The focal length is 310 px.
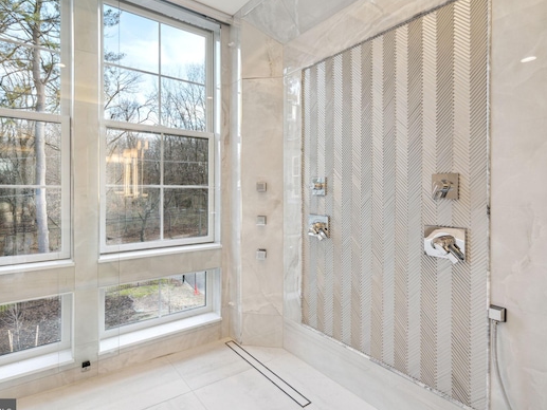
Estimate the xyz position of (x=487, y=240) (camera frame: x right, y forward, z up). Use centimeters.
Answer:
(102, 144, -17)

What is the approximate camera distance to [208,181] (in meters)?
2.76

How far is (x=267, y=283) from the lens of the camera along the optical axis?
8.86ft

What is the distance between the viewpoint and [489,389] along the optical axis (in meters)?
1.44

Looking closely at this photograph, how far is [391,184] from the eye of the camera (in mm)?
1827

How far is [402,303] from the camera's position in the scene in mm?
1797

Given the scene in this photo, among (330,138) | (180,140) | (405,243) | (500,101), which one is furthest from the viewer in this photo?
(180,140)

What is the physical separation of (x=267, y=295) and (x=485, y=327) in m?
1.66

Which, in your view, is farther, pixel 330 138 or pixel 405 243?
pixel 330 138

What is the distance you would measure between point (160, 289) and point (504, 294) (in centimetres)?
236

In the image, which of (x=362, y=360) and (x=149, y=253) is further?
(x=149, y=253)

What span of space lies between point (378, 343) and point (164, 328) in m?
1.73

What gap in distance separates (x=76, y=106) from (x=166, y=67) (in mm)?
753

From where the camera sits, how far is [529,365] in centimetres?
133

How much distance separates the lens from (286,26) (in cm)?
242

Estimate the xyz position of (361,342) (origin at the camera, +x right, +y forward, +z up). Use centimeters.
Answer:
(58, 204, -91)

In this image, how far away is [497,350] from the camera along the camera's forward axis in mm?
1415

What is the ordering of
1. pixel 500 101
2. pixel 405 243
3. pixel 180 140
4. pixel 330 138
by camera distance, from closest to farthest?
pixel 500 101, pixel 405 243, pixel 330 138, pixel 180 140

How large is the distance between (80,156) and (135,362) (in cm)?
161

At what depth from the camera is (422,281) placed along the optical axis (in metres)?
1.70

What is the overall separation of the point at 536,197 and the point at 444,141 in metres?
0.48

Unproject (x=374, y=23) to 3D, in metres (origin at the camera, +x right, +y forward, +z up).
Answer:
(0.63, 1.88, 1.14)

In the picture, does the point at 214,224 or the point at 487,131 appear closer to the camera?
the point at 487,131
